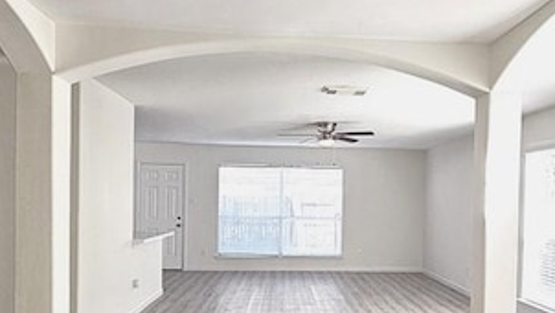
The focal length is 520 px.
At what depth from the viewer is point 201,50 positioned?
3.56m

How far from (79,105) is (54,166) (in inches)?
56.2

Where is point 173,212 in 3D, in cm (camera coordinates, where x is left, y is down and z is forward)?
(196, 111, 1013)

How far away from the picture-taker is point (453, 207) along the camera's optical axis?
848cm

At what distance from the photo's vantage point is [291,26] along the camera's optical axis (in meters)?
3.39

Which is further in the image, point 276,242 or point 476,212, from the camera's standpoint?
point 276,242

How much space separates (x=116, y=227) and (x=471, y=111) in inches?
164

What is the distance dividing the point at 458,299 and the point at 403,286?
4.12 ft

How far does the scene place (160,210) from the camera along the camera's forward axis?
10.1 m

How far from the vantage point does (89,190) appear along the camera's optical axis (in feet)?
16.1

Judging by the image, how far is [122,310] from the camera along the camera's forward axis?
5726 mm

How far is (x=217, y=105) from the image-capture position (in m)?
6.06

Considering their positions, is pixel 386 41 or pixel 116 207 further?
pixel 116 207

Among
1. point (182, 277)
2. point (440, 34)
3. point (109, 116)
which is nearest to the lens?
point (440, 34)

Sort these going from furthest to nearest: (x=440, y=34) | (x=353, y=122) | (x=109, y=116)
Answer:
(x=353, y=122)
(x=109, y=116)
(x=440, y=34)

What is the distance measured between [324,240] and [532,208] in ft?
16.4

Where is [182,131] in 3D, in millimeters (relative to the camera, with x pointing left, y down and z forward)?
(1435, -346, 8331)

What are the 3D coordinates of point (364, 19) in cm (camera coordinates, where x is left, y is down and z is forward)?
(-54, -81, 322)

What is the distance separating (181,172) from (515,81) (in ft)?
24.8

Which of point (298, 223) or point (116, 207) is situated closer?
point (116, 207)

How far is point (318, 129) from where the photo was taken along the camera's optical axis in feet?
24.2

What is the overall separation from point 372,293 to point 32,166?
18.3 ft

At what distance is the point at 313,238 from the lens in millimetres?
10217
